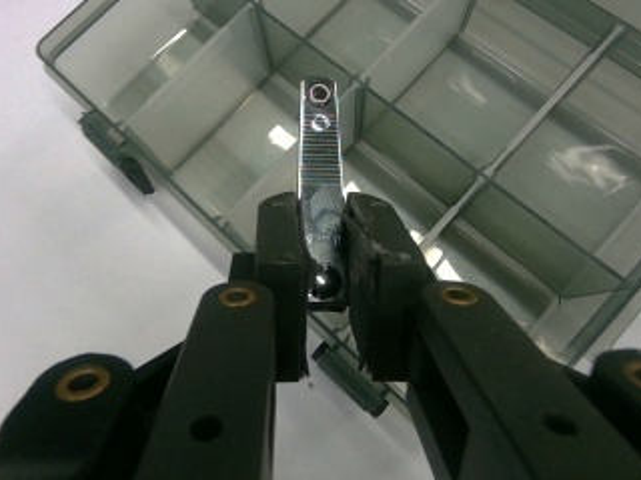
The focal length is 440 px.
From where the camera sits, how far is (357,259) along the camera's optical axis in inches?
3.36

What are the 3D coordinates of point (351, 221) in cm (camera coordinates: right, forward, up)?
(0.6, 9.1, 0.4)

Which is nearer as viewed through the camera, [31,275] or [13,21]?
[31,275]

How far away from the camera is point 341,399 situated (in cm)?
15.6

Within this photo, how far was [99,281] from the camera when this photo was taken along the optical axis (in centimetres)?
17.0

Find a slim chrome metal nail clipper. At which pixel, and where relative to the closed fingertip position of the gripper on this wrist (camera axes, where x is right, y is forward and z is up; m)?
(315,151), offset (-0.002, -0.017, 0.026)

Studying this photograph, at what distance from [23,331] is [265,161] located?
0.393 feet

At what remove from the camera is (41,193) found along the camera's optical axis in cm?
17.9

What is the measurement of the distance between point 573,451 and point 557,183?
14.3 centimetres

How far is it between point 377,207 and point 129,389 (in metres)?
0.060

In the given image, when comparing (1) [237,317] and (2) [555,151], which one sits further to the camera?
(2) [555,151]

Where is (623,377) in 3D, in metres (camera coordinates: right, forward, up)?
(0.040, 0.061, -0.018)

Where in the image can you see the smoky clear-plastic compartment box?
(485, 129)

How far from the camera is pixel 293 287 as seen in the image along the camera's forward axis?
0.076m

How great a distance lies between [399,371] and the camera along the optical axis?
81 millimetres

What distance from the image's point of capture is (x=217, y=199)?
0.565 feet

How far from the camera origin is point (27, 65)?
0.633ft

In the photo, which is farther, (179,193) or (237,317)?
(179,193)

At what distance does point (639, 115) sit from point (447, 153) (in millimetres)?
96
